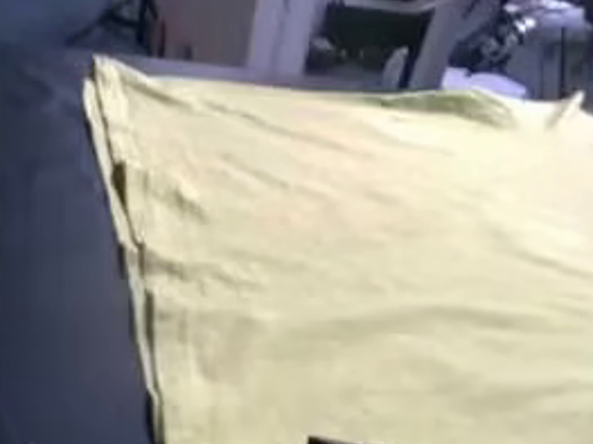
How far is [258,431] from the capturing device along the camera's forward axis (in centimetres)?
28.8

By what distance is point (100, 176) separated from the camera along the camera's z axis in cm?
45.4

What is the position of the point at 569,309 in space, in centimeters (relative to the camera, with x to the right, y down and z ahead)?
(14.6, 4.9, 44.0)

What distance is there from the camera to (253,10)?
4.346ft

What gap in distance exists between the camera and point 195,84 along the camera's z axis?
0.631 meters

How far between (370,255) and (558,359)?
111 millimetres

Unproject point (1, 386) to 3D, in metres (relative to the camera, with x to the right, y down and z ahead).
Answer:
(-0.116, 0.065, 0.274)

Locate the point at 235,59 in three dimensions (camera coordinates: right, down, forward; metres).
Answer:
(-0.120, -0.300, 1.408)

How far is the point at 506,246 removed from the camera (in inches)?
19.48

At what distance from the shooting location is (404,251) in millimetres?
458

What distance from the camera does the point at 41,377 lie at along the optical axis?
0.284 m

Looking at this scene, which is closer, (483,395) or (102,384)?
(102,384)

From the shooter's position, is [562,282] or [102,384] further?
[562,282]

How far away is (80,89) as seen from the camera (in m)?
0.579

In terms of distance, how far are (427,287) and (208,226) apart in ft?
0.411

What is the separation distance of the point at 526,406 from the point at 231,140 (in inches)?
11.35

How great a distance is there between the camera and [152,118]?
0.552 meters

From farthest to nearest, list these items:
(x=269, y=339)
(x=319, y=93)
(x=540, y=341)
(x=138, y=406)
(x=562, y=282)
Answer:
1. (x=319, y=93)
2. (x=562, y=282)
3. (x=540, y=341)
4. (x=269, y=339)
5. (x=138, y=406)

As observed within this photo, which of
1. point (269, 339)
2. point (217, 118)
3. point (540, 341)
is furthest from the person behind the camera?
point (217, 118)

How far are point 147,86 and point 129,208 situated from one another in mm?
207

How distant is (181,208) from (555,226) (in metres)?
0.260

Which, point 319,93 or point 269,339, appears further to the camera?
point 319,93

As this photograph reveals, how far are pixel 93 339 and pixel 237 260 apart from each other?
0.355 ft
